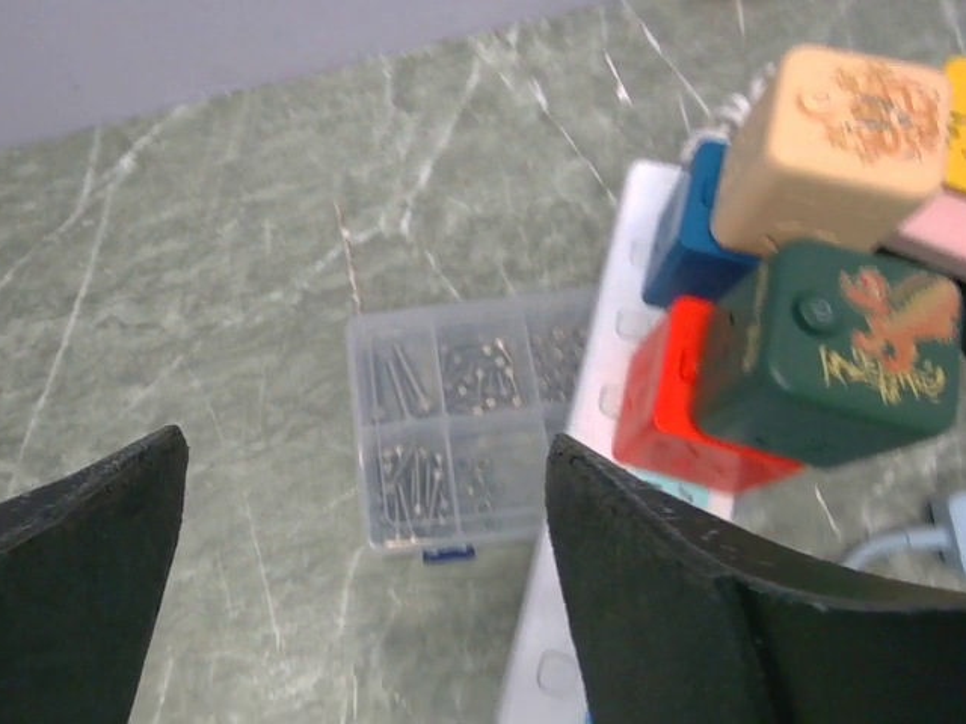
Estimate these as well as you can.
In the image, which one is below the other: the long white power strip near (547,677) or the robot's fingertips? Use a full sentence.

In the image, the long white power strip near (547,677) is below the robot's fingertips.

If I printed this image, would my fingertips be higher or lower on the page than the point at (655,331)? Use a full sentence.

The fingertips are lower in the image.

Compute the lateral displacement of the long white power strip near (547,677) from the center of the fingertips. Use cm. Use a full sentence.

The side-to-side move that centers the gripper on the long white power strip near (547,677) is 7 centimeters right.

